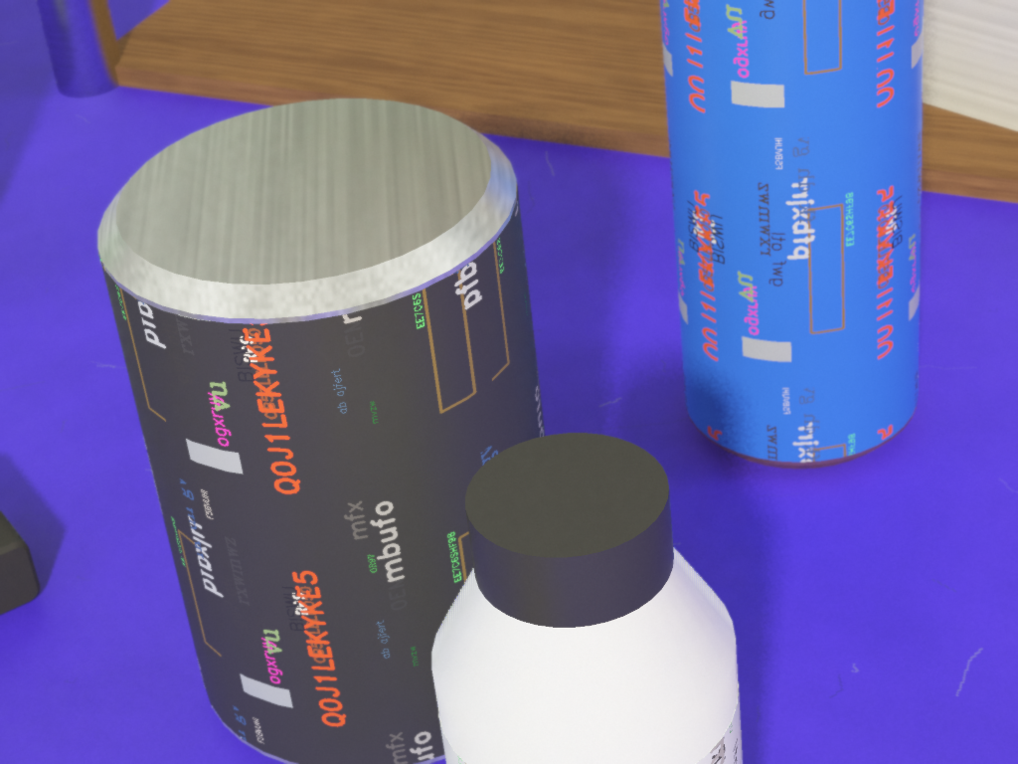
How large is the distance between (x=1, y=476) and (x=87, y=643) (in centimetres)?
7.0

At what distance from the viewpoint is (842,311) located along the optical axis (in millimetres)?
435

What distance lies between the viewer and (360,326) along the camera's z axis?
337 mm

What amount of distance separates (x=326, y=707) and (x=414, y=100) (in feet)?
0.907

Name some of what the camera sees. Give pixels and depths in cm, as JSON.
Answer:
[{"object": "bottle", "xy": [583, 619], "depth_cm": 29.8}]

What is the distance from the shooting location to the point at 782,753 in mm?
391

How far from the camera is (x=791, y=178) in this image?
16.42 inches

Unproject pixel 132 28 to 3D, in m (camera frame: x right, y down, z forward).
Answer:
(-0.124, -0.116, 0.684)

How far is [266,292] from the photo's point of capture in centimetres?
33.6

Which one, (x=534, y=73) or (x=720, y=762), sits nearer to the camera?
(x=720, y=762)

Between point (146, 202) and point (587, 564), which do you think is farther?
point (146, 202)

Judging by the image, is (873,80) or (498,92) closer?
(873,80)

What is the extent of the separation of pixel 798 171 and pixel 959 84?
175 mm

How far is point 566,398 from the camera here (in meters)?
0.495

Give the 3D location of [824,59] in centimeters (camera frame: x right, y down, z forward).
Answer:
(6.1, -6.2, 40.2)

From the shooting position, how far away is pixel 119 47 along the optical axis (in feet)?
2.207

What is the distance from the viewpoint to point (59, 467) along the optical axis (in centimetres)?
49.2
